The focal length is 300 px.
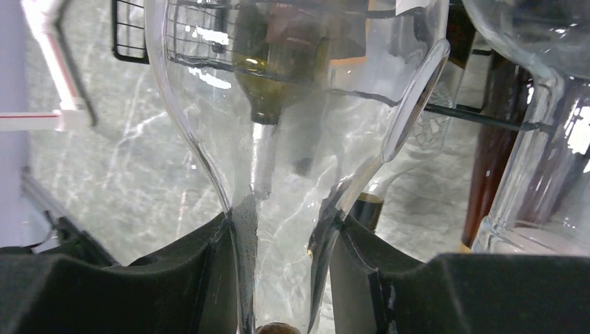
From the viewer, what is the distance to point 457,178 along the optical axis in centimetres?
23.1

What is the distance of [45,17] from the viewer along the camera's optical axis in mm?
487

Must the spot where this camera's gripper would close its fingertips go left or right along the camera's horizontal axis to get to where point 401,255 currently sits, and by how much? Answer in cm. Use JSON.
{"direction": "right", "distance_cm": 3.2}

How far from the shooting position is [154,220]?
45.3 cm

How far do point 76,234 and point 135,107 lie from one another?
334mm

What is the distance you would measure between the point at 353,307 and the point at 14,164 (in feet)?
2.960

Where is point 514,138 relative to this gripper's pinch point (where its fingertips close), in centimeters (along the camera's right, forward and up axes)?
(12.4, 1.6, 3.4)

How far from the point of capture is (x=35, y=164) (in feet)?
2.175

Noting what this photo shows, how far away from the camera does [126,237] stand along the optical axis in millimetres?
504

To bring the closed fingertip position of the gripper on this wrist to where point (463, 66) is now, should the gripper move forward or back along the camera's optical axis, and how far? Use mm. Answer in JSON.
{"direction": "forward", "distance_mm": 39}

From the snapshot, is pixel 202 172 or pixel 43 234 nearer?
pixel 202 172

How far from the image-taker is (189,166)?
0.391 metres

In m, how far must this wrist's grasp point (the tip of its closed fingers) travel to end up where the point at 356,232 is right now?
0.059

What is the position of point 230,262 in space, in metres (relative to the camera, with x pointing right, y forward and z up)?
(-0.022, 0.093, -0.030)

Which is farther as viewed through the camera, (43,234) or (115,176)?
(43,234)

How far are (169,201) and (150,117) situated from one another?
0.121 m

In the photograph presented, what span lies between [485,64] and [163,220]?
0.429 meters

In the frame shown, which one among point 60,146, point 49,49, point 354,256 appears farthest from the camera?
point 60,146

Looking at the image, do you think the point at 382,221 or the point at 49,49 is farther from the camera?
the point at 49,49

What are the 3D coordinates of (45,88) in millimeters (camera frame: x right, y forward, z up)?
(-496, 581, 150)

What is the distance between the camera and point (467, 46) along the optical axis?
0.184m

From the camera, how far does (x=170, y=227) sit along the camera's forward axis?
434mm

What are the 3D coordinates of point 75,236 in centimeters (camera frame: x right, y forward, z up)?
(-44.0, 58.4, -13.9)

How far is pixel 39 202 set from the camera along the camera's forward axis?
672 millimetres

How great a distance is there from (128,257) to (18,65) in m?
0.464

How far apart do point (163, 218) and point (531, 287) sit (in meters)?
0.472

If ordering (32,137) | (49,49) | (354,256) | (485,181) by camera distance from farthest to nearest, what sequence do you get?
1. (32,137)
2. (49,49)
3. (485,181)
4. (354,256)
